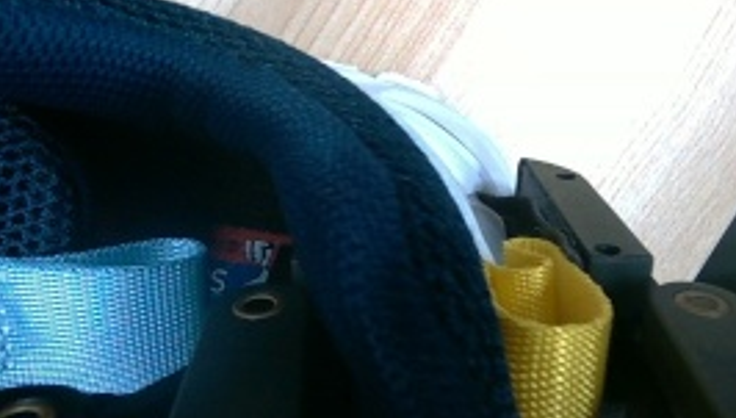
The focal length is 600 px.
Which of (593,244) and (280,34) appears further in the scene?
(280,34)

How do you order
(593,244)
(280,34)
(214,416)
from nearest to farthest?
1. (214,416)
2. (593,244)
3. (280,34)

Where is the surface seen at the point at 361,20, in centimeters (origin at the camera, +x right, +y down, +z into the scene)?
(-0.1, -4.3, 13.8)

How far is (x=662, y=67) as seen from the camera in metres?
0.142

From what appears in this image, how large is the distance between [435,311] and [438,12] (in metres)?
0.093

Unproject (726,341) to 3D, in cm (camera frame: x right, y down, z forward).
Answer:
(4.2, 1.5, 6.6)

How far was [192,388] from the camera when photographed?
64 millimetres

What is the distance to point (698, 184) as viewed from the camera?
14.4cm

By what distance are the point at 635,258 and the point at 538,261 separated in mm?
13

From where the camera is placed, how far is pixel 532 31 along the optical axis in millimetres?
139

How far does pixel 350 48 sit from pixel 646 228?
3.31 inches

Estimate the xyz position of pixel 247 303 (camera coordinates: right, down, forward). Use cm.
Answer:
(-1.6, 1.2, 8.0)

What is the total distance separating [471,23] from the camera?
139 millimetres

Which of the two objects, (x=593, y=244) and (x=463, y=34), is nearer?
(x=593, y=244)

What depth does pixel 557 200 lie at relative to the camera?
3.74 inches

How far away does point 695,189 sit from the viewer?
144mm

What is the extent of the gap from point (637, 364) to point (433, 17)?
9.1 cm

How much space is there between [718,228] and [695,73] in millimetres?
39

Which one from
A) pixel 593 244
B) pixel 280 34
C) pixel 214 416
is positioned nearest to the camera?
pixel 214 416

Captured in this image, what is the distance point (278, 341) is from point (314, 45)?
84 millimetres

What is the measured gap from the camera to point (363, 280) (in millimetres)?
68

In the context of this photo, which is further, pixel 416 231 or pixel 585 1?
pixel 585 1

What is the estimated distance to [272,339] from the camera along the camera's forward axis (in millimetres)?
72
